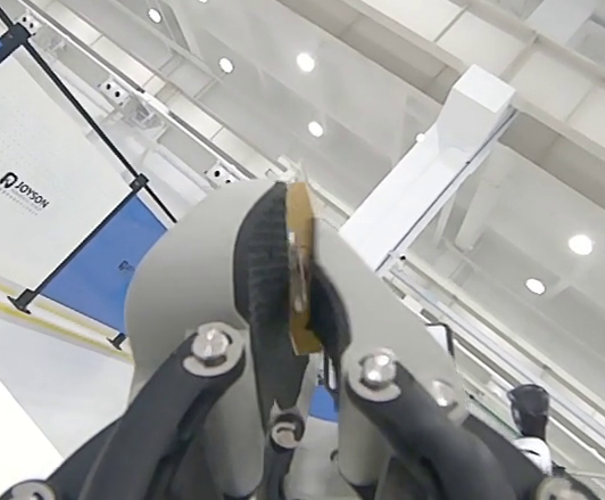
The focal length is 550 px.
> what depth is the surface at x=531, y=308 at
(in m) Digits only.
6.70
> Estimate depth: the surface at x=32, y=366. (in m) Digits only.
2.84
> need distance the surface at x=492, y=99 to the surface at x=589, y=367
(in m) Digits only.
4.02
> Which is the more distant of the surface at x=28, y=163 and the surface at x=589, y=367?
surface at x=589, y=367
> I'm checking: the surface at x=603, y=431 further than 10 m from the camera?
No.
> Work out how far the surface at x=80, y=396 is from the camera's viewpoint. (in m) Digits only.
3.03
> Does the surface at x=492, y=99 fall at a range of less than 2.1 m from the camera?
No.
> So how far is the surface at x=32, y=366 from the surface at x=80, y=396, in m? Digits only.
0.33
